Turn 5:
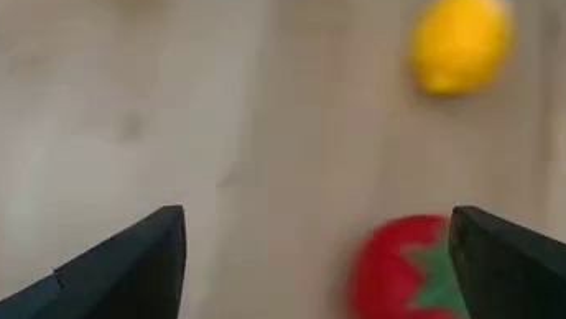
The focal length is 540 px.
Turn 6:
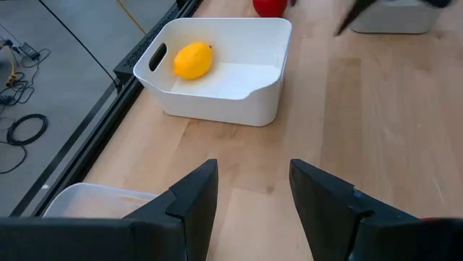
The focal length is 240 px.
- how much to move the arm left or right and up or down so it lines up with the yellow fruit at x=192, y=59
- Left by 2.9 in / up by 1.5 in.
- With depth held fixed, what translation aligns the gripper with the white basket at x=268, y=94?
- Right by 1.2 in / up by 0.2 in.
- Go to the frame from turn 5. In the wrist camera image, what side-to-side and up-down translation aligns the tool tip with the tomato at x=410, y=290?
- Right by 1.8 in / down by 2.9 in.
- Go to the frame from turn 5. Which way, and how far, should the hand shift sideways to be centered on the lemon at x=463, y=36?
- Right by 3.5 in.
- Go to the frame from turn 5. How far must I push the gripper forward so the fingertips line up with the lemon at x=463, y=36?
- Approximately 7.2 in.
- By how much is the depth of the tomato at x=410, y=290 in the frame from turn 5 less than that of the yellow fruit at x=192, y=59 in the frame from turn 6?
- 5.7 in.
